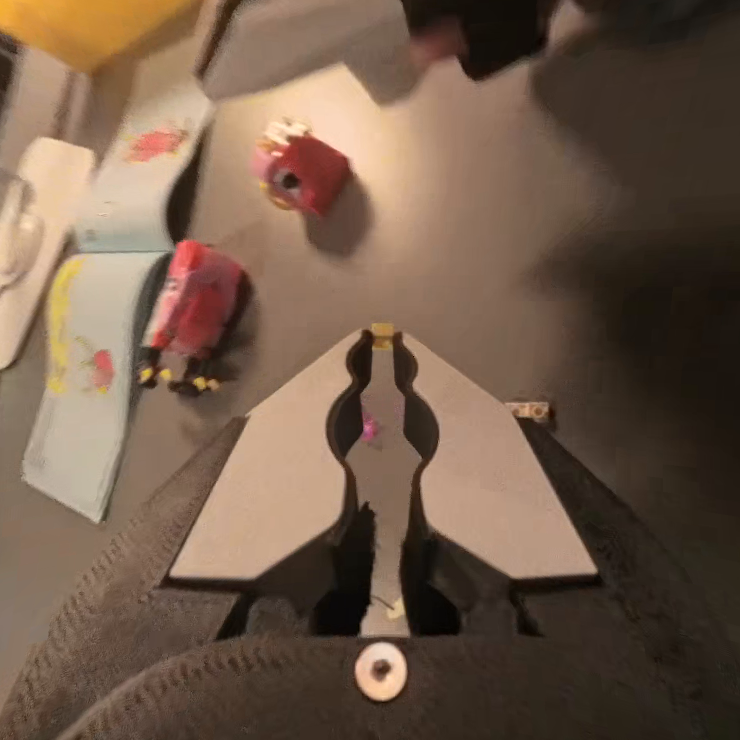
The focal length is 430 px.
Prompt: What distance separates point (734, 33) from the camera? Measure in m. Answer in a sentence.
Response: From where the picture was taken, point (734, 33) is about 0.161 m away.

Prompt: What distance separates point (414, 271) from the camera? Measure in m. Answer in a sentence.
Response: From where the picture was taken, point (414, 271) is about 0.213 m away.

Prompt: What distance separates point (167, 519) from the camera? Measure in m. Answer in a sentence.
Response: From where the picture was taken, point (167, 519) is about 0.073 m away.

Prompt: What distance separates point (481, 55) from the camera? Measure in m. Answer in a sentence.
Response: From where the picture was taken, point (481, 55) is about 0.131 m away.

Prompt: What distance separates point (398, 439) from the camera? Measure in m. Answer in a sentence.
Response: From where the picture was taken, point (398, 439) is about 0.199 m away.

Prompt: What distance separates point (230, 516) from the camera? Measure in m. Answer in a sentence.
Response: From where the picture was taken, point (230, 516) is about 0.074 m away.

